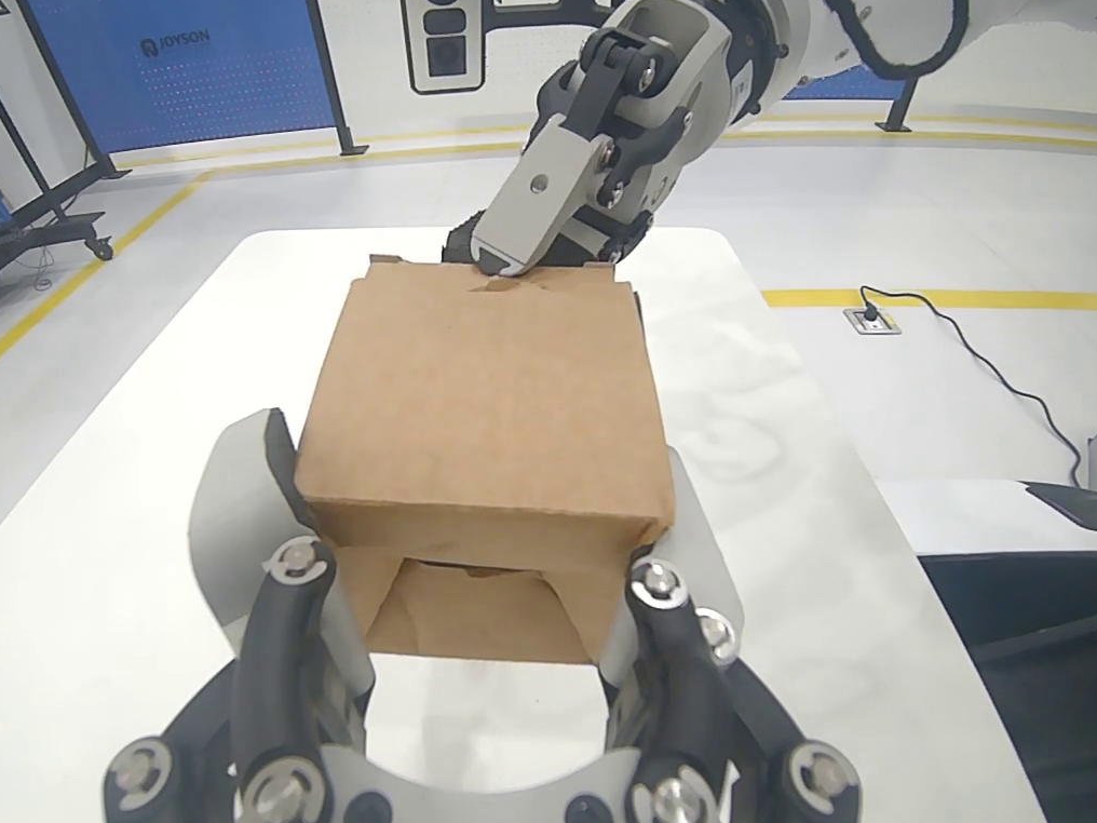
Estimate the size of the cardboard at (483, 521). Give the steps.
Actual size ≈ 11.0 cm
Endpoints: (477, 658), (494, 278)
Size in pixels = √((494 − 477)² + (658 − 278)²) = 380 px
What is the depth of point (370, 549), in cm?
11.0
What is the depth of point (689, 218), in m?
1.989
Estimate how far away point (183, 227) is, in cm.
229.5
